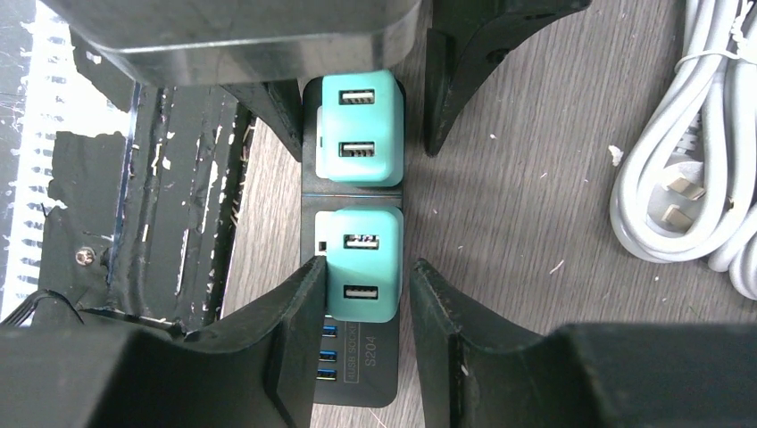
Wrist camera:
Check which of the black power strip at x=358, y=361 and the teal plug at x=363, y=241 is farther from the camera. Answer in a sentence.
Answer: Looking at the black power strip at x=358, y=361 and the teal plug at x=363, y=241, the one further back is the black power strip.
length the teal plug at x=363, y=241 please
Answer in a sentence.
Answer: In the real world, the longest dimension of the teal plug at x=363, y=241 is about 41 mm.
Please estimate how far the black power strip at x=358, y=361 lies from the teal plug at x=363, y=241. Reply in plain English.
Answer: Straight-line distance, the black power strip at x=358, y=361 to the teal plug at x=363, y=241: 73 mm.
